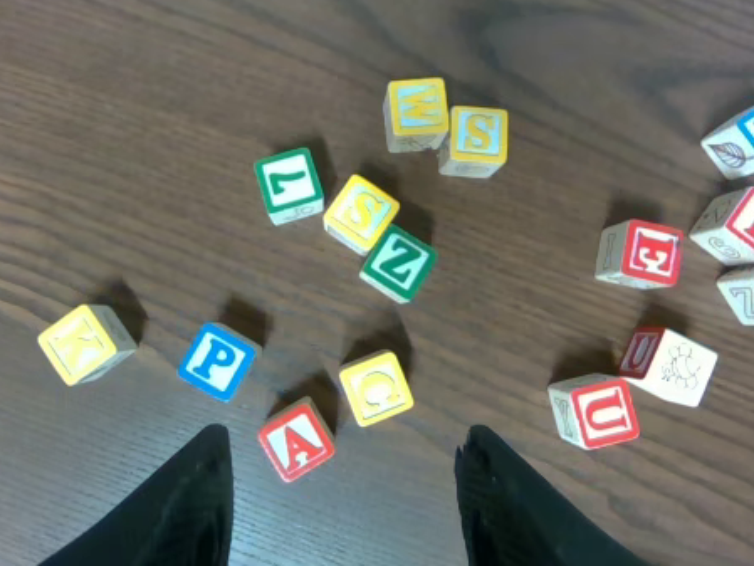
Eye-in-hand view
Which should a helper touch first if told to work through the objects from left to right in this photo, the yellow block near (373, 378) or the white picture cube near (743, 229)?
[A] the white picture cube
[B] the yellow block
B
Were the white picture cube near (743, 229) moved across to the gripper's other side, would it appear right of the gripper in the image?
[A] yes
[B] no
B
